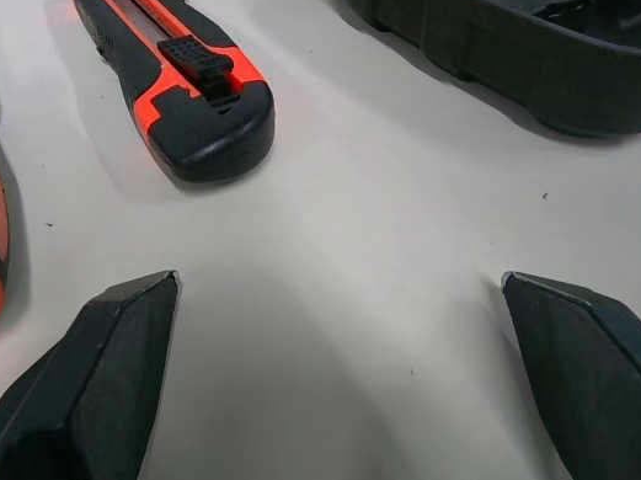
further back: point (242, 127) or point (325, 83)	point (325, 83)
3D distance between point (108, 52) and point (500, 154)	5.0 inches
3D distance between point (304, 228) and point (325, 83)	2.7 inches
